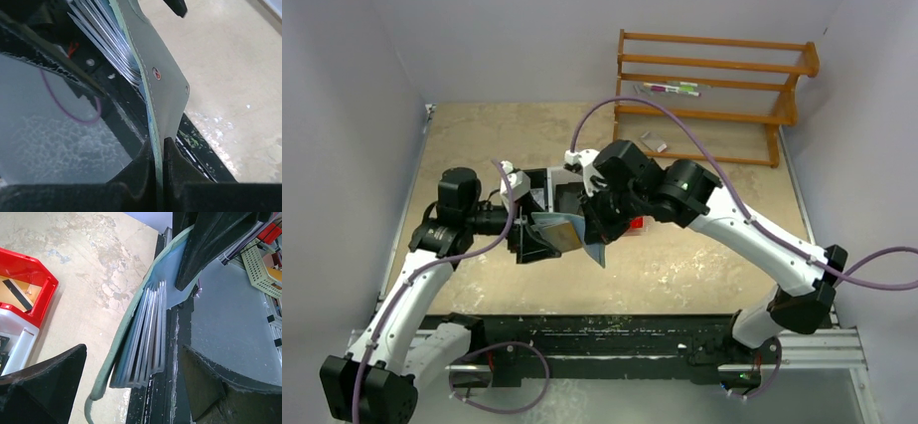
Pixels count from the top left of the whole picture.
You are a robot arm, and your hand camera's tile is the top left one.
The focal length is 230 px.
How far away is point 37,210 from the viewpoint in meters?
0.032

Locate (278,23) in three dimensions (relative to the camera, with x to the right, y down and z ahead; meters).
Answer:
(0.207, -0.124, 0.331)

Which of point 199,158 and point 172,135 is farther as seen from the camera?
point 199,158

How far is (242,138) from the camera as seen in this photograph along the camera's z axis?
0.386m

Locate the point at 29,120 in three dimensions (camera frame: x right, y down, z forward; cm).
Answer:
(-27.1, 3.6, 58.2)

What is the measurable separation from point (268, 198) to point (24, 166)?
69.4cm

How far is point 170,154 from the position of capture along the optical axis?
4.20 inches

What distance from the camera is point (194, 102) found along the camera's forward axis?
410 millimetres

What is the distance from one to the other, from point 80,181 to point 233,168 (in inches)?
13.97

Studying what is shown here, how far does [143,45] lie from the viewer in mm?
124

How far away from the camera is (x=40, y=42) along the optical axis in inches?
5.58

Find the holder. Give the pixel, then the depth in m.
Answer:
(164, 83), 0.131 m

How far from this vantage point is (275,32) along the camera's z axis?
335 millimetres

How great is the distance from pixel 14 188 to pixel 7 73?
24.60 inches

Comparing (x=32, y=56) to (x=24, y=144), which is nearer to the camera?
(x=32, y=56)

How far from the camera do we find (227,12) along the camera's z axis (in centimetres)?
35.8

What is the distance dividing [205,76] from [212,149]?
135 mm

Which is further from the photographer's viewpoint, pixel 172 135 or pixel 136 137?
pixel 136 137
